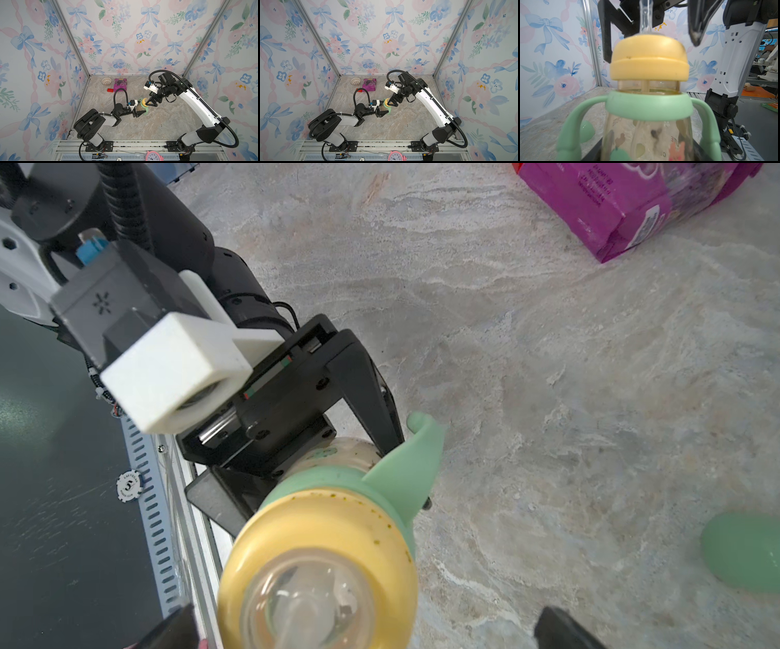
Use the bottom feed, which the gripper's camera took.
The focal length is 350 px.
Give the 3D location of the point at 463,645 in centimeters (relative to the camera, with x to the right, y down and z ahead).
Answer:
(7.1, 21.9, 32.7)

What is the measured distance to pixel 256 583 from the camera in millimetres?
88

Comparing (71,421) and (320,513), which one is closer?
(320,513)

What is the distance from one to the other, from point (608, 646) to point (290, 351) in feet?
1.19

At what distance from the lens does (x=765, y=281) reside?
1.183ft

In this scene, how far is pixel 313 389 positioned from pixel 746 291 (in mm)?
438

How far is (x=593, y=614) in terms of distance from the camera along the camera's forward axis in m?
0.32

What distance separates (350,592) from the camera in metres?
0.09

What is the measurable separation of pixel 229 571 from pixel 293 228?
0.48m

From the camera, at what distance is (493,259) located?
417 millimetres

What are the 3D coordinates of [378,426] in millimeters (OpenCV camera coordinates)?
(-7, 10, 164)

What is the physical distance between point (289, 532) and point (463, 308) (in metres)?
0.36

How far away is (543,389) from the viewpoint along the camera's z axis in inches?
14.68

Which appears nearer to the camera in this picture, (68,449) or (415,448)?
(415,448)

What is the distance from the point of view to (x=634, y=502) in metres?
0.33

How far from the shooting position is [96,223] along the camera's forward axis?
14.5 centimetres

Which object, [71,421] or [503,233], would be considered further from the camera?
[71,421]

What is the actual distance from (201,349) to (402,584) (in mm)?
83

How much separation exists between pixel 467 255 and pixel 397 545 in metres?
0.39

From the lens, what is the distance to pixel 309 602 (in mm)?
85

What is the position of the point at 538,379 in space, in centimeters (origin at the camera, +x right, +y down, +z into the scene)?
(15.5, -2.4, 37.6)

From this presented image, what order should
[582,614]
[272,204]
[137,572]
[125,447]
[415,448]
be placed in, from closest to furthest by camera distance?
[415,448] → [582,614] → [137,572] → [125,447] → [272,204]

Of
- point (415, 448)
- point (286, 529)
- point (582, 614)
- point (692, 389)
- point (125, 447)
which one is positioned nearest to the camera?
point (286, 529)
